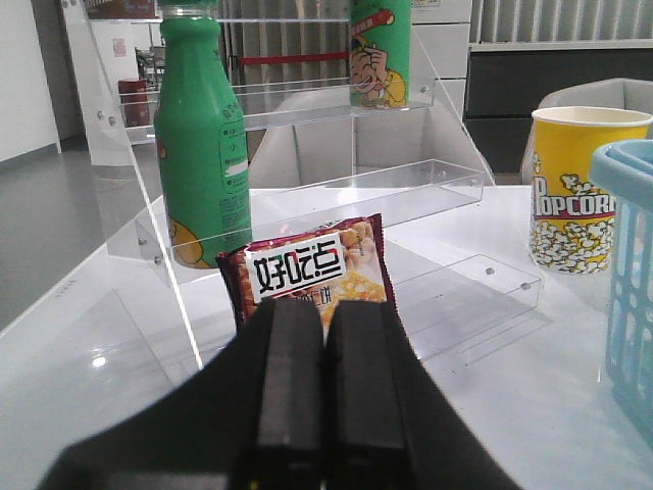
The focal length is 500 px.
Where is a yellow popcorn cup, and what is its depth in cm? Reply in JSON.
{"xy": [572, 216], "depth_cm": 55.8}
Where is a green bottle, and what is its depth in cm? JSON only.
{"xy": [198, 119], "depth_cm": 34.9}
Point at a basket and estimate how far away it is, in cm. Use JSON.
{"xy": [622, 163], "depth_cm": 32.5}
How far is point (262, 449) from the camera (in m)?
0.07
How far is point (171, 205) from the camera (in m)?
0.38
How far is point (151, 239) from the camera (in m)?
0.37
